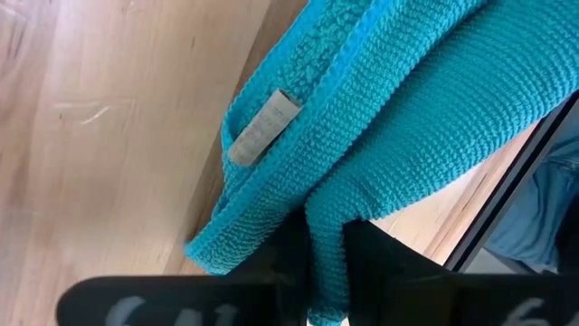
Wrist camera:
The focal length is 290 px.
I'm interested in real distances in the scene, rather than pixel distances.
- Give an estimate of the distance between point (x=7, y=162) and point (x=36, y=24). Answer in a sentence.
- A straight line from point (x=7, y=162) to point (x=36, y=24) would be 3.5 cm long.
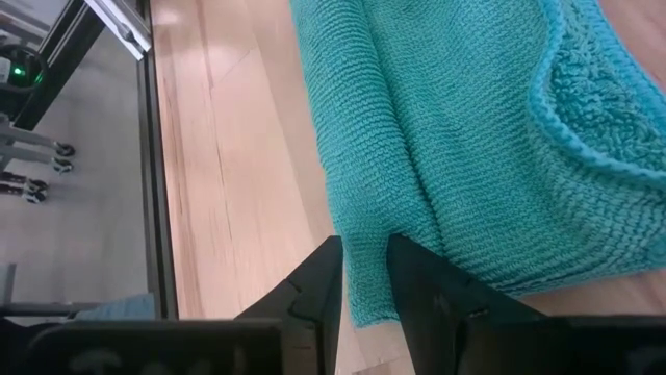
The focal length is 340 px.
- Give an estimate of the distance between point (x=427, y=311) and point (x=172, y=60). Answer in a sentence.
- A straight line from point (x=427, y=311) to point (x=172, y=60) would be 21.5 cm long.
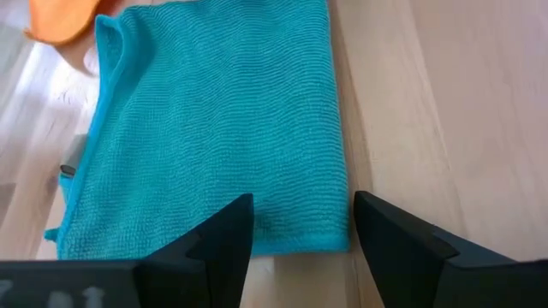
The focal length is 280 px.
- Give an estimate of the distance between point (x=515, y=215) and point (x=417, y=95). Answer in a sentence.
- A straight line from point (x=515, y=215) to point (x=417, y=95) would be 5.5 cm long.
